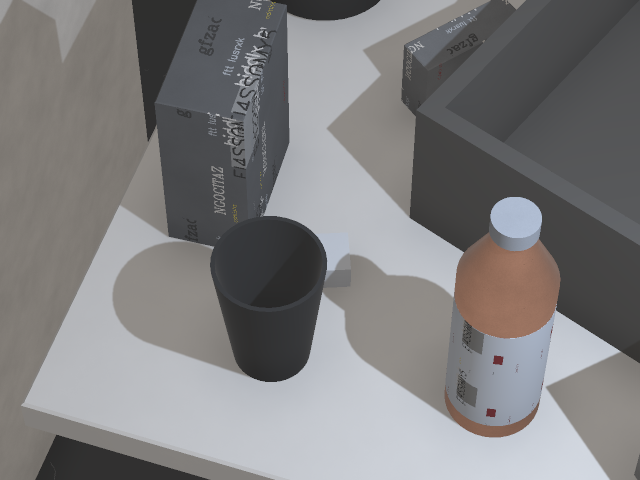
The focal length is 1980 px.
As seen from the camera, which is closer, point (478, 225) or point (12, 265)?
point (478, 225)

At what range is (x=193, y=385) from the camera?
1.32 meters

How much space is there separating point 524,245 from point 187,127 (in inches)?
10.05

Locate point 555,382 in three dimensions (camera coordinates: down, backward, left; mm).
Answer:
(95, -1321, -157)

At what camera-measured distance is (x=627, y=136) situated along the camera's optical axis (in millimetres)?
1440

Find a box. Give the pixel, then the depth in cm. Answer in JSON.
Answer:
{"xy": [223, 117], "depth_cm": 126.4}

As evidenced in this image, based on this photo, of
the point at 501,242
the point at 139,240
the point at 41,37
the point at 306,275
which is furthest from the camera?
the point at 41,37

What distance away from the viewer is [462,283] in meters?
1.19

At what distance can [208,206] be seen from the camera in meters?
1.35

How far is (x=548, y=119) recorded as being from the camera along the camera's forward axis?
144.9cm

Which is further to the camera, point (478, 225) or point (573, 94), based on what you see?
point (573, 94)

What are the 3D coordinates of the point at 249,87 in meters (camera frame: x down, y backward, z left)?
(-0.098, -1.277, 0.045)

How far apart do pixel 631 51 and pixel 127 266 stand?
41.6 cm

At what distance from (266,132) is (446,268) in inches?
6.22

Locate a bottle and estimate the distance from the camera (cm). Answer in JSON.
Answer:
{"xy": [501, 323], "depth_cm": 118.7}

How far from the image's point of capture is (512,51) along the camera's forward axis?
1.35 metres

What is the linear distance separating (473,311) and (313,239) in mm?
129

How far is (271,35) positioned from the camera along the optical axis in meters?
1.30

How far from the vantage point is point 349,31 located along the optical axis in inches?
59.18
